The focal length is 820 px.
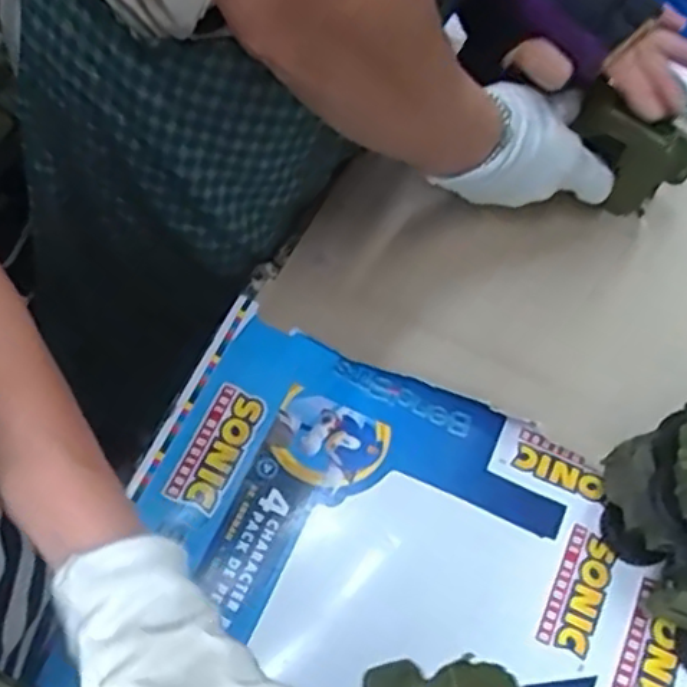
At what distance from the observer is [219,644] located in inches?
11.51

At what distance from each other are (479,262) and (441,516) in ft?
0.67

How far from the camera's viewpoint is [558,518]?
0.54 meters

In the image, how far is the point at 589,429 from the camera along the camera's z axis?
0.56 meters

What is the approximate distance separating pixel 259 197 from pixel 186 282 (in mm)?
115

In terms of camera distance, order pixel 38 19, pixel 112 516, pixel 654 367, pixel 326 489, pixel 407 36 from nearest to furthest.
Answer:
pixel 112 516
pixel 407 36
pixel 38 19
pixel 326 489
pixel 654 367

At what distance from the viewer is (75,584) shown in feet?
0.98

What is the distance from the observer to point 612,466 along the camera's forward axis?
0.52 metres

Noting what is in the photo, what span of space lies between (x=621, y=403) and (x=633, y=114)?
0.644 feet

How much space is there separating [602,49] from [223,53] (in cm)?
25.9

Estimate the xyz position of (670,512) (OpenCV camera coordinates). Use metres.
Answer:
(0.175, 0.093, 0.465)

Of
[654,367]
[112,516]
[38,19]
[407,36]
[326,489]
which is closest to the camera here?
[112,516]

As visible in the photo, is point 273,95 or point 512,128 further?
point 512,128

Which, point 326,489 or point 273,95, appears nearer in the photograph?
point 273,95

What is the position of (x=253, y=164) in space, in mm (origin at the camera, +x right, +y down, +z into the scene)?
(-58, -110, 517)

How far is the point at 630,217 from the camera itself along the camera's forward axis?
672 millimetres

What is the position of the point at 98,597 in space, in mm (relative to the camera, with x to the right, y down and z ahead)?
(-92, 95, 293)

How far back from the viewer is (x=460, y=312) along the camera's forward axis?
61.0cm

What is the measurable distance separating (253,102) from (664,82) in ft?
0.91

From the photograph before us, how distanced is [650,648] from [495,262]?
11.35 inches

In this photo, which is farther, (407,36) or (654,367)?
(654,367)

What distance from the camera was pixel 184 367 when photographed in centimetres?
74.1

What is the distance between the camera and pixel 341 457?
1.785ft
